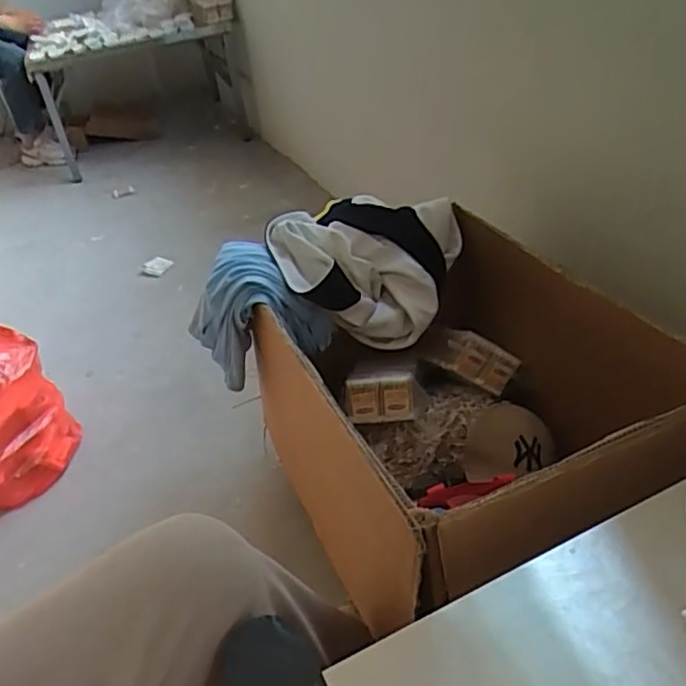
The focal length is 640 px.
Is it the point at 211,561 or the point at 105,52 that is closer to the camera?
the point at 211,561

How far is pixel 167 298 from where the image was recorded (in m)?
1.82

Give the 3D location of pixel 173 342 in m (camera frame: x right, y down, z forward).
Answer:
(-0.428, -0.001, 1.614)

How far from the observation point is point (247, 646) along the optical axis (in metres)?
0.48

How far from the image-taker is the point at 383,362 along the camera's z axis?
1.14 meters

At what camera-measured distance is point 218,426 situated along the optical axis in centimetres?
135.5

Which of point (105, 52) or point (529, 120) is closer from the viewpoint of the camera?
point (529, 120)

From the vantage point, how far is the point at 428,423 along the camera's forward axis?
43.14 inches

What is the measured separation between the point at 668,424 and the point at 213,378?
1.04 meters

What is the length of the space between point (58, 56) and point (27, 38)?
227 millimetres

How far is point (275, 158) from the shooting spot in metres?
2.49

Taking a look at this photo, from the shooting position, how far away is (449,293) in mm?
1167

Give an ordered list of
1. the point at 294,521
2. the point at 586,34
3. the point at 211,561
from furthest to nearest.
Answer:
the point at 294,521 > the point at 586,34 > the point at 211,561

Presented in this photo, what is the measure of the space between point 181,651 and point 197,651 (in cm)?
1.2

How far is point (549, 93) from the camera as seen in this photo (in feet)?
3.23

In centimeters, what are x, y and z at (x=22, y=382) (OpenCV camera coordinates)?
(-63.0, 7.8, 125.4)

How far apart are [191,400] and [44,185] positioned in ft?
5.54

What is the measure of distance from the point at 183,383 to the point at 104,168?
60.94 inches

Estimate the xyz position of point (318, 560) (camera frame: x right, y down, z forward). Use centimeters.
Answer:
(-4.1, 36.4, 106.6)

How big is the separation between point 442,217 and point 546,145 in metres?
0.27

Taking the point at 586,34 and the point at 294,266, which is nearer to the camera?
the point at 586,34

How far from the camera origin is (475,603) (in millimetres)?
474

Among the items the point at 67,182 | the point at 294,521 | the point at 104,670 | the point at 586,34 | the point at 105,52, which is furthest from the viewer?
the point at 67,182
